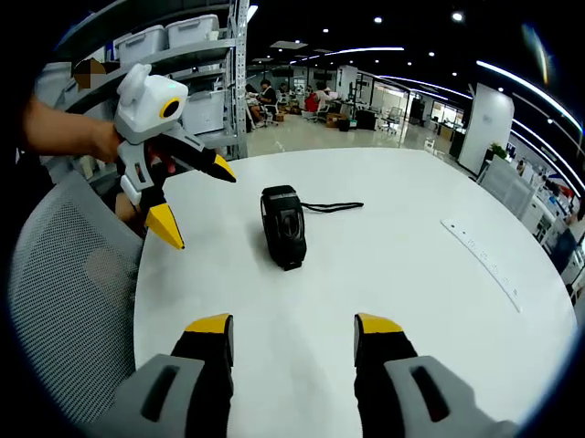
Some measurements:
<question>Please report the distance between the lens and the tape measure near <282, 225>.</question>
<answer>223mm</answer>
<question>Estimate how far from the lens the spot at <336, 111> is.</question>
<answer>4512mm</answer>
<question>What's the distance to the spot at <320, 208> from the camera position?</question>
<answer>357mm</answer>
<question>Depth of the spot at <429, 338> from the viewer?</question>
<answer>164mm</answer>
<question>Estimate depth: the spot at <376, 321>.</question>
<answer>91mm</answer>
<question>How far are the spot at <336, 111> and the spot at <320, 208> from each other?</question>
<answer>5269mm</answer>
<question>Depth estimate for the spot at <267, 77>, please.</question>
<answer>4690mm</answer>
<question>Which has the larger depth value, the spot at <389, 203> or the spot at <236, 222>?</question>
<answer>the spot at <389, 203></answer>
